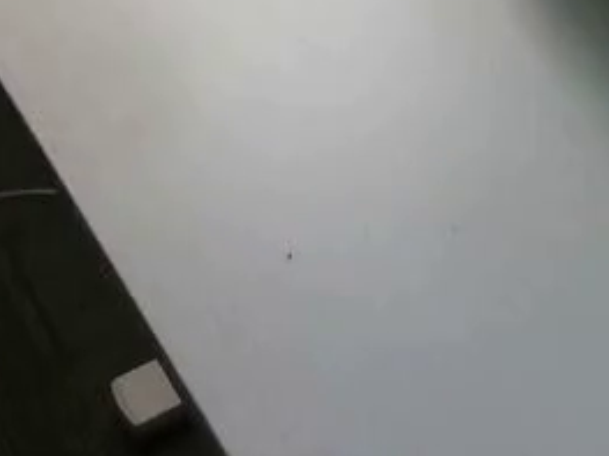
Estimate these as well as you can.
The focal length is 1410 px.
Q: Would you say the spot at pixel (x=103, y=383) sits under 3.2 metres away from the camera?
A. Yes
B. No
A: A
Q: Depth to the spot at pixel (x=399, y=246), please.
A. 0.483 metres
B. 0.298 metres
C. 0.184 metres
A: A
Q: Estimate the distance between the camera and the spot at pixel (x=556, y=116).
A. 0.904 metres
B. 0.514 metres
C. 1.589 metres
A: B
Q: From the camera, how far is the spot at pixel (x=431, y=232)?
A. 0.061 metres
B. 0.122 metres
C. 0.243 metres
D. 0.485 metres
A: D
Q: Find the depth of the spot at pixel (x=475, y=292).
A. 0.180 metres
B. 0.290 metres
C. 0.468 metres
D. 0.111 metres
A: C
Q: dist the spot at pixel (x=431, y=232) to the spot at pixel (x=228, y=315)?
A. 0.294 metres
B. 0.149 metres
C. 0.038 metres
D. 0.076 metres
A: D
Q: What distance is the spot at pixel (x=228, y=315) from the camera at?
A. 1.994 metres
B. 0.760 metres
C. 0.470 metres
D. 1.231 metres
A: C
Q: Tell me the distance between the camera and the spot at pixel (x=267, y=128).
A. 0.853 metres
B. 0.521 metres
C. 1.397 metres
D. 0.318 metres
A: B
